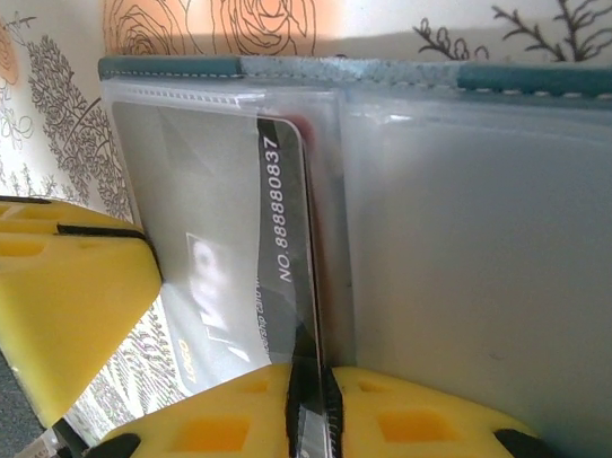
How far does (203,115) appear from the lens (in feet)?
0.275

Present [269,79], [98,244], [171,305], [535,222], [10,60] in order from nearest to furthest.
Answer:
[535,222], [269,79], [98,244], [171,305], [10,60]

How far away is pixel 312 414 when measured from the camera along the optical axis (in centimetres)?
9.6

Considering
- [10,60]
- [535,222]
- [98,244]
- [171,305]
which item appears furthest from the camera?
[10,60]

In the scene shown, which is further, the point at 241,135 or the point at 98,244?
the point at 98,244

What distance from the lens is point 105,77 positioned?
108mm

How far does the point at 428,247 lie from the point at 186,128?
5.3 centimetres

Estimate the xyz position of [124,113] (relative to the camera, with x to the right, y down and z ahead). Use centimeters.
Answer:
(-4.3, -2.7, 10.3)

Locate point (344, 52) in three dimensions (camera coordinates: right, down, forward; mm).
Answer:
(6, -27, 67)

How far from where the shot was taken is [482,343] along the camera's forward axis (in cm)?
6.7

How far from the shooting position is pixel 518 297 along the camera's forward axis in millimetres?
60

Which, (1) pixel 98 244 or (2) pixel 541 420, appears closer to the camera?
(2) pixel 541 420

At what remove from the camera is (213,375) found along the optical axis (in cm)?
12.0

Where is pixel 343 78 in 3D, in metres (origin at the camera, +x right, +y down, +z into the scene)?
(0.006, -0.023, 0.067)

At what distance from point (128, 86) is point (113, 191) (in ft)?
0.187

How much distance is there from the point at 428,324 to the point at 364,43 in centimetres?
4.5

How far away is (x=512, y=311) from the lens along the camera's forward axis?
6.2 cm

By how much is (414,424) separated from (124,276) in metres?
0.071

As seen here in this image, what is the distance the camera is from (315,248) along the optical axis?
80 millimetres

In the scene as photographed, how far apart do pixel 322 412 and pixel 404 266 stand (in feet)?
0.136

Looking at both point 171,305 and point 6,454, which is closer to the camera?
point 6,454

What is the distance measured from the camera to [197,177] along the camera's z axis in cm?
9.2
